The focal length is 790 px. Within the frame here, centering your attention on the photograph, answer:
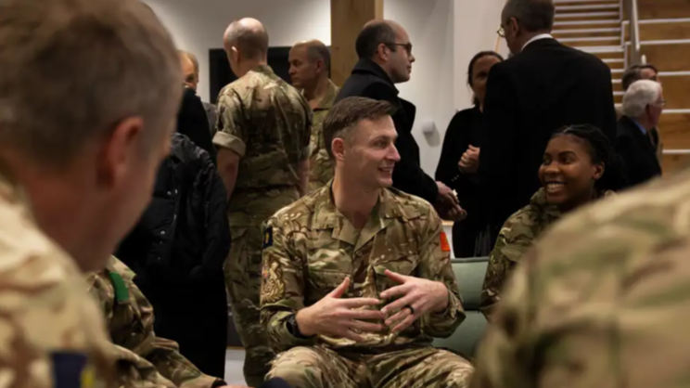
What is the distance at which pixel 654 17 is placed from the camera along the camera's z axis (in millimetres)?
9648

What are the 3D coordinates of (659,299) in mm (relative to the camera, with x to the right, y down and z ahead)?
(172, 57, 432)

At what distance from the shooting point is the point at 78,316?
0.59 metres

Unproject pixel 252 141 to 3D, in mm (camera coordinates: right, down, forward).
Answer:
(-422, -239, 3617)

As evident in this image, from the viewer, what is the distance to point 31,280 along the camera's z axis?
57 cm

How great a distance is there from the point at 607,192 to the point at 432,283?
781mm

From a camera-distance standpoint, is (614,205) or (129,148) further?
(129,148)

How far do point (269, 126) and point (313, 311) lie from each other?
162 cm

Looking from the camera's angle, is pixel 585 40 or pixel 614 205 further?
pixel 585 40

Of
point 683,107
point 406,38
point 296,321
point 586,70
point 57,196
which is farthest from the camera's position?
point 683,107

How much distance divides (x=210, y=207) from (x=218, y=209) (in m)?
0.02

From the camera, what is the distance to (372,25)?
11.9 ft

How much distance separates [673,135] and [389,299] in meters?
6.17

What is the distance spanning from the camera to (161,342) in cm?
161

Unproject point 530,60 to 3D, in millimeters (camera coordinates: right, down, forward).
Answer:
(714, -514, 3057)

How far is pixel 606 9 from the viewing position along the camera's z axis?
435 inches

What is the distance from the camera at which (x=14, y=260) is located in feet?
1.89

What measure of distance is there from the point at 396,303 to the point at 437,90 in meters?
6.13

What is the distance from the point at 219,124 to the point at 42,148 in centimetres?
293

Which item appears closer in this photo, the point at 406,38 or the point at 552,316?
the point at 552,316

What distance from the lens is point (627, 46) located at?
30.9 ft

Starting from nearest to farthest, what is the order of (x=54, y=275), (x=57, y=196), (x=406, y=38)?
(x=54, y=275), (x=57, y=196), (x=406, y=38)

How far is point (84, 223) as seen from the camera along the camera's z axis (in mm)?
776
